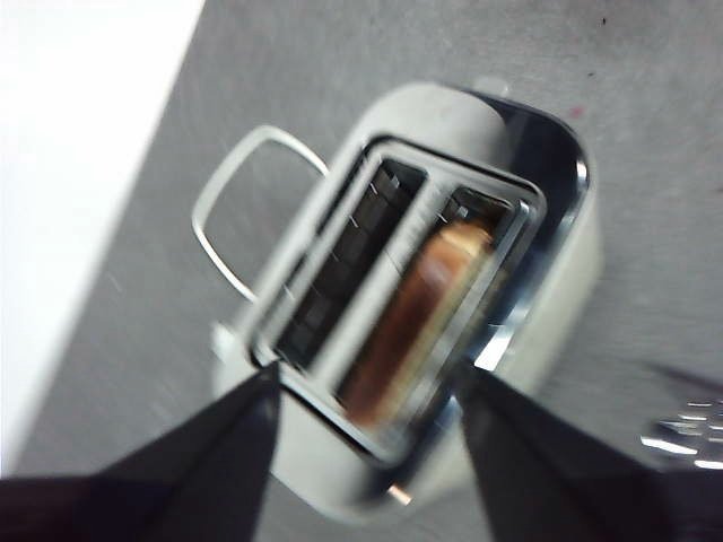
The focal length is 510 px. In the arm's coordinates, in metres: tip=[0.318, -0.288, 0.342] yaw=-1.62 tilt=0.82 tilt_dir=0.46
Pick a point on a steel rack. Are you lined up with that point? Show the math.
Steel rack: at (684, 434)
Where the gripper would land if it went straight down: (568, 432)
Error right in the picture ≈ 0.076 m
Error up in the picture ≈ -0.003 m
Picture right, in the arm's axes = (cos(yaw), sin(yaw)) = (cos(-1.62), sin(-1.62)) = (-0.049, -0.999)
Picture up, in the arm's axes = (-sin(yaw), cos(yaw)) = (0.999, -0.049)
Move = error right * picture right + error up * picture up = 0.076 * (-0.049, -0.999) + (-0.003) * (0.999, -0.049) = (-0.007, -0.076) m
New position = tip + move = (0.318, -0.288) + (-0.007, -0.076) = (0.311, -0.364) m
Distance to move = sqrt((-0.007)^2 + (-0.076)^2) = 0.076 m
Lined up (within 0.02 m)? 0.076 >= 0.02, so no
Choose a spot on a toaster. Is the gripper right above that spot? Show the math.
Toaster: at (452, 283)
Where the gripper would land if it went straight down: (568, 432)
Error right in the picture ≈ -0.019 m
Error up in the picture ≈ 0.065 m
Picture right, in the arm's axes = (cos(yaw), sin(yaw)) = (cos(-1.62), sin(-1.62)) = (-0.049, -0.999)
Picture up, in the arm's axes = (-sin(yaw), cos(yaw)) = (0.999, -0.049)
Move = error right * picture right + error up * picture up = -0.019 * (-0.049, -0.999) + 0.065 * (0.999, -0.049) = (0.066, 0.016) m
New position = tip + move = (0.318, -0.288) + (0.066, 0.016) = (0.384, -0.272) m
Distance to move = sqrt(0.066^2 + 0.016^2) = 0.068 m
Lined up (within 0.02 m)? 0.068 >= 0.02, so no
